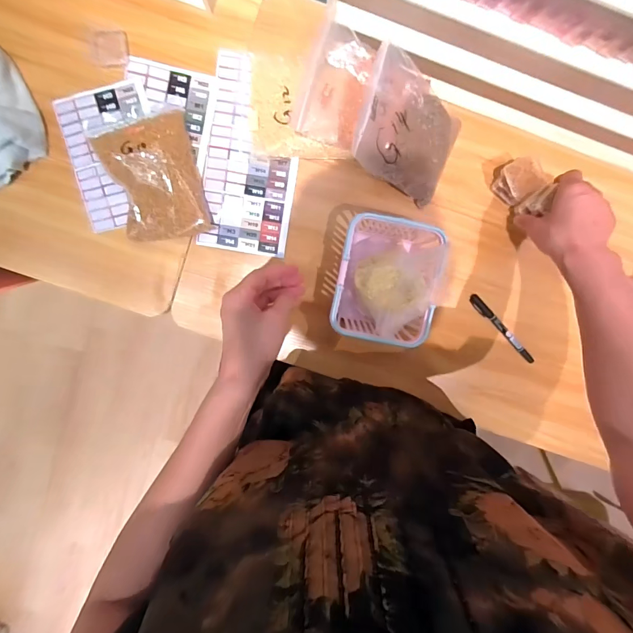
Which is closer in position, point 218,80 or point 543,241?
point 543,241

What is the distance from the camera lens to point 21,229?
1.744ft

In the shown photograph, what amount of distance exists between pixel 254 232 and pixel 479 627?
48.7 cm

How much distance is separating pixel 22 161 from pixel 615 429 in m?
0.761

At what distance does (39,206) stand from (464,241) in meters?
0.622

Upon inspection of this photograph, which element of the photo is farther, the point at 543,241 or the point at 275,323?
the point at 543,241

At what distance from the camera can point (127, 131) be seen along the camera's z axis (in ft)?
1.597

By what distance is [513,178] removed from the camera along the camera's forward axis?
1.612 feet

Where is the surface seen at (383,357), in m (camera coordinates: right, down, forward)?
(0.102, 0.063, 0.559)

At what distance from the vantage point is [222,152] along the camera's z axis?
52.4cm

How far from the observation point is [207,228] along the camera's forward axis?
0.524 meters

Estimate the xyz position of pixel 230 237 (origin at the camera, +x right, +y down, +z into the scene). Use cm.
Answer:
(-12.8, -11.7, 54.1)

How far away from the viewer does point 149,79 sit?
0.510 meters

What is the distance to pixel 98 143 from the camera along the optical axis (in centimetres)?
48.2

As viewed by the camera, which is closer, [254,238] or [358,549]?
[358,549]

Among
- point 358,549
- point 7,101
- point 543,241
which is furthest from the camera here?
point 7,101

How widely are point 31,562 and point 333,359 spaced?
1.736 m

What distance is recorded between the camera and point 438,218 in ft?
1.769

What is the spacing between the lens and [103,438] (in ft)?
4.659

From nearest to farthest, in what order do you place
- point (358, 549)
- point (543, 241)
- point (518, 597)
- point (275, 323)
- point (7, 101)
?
point (518, 597)
point (358, 549)
point (275, 323)
point (543, 241)
point (7, 101)

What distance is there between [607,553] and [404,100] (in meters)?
0.474

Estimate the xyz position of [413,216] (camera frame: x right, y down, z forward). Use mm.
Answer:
(144, -148, 542)

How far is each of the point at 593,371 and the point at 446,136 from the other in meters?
0.330
